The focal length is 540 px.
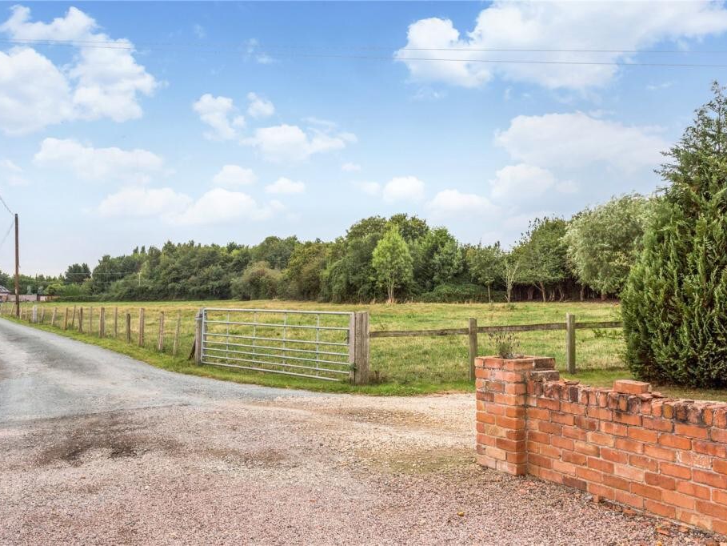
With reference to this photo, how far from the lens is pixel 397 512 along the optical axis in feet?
12.7

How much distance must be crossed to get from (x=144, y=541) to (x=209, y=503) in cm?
64

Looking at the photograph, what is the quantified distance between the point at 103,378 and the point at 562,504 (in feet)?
32.3

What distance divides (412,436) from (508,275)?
42951mm

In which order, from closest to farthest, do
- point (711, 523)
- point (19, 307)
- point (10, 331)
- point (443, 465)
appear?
1. point (711, 523)
2. point (443, 465)
3. point (10, 331)
4. point (19, 307)

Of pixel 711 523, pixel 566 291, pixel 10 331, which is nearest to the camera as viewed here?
pixel 711 523

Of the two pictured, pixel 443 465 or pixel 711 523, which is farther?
pixel 443 465

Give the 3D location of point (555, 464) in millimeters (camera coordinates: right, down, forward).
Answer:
(1485, 1483, 4225)

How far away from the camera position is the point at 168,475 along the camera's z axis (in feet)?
15.6

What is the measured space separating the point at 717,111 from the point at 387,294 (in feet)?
167

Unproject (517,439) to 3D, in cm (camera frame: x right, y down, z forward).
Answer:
(126, 135, 444)

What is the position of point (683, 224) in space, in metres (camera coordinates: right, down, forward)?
(4.83, -0.73, 8.28)

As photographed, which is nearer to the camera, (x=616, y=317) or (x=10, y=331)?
(x=616, y=317)

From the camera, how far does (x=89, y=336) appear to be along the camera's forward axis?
21.1 metres

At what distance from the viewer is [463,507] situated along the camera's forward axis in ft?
12.8

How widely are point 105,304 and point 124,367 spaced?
222 ft

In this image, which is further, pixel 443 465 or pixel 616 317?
pixel 616 317

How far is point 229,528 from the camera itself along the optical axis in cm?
365

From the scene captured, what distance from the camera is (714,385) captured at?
8.21 metres

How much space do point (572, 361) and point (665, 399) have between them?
774cm

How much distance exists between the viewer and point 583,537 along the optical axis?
3375mm

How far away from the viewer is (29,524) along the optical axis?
3.79 metres

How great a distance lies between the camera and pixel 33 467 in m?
5.07
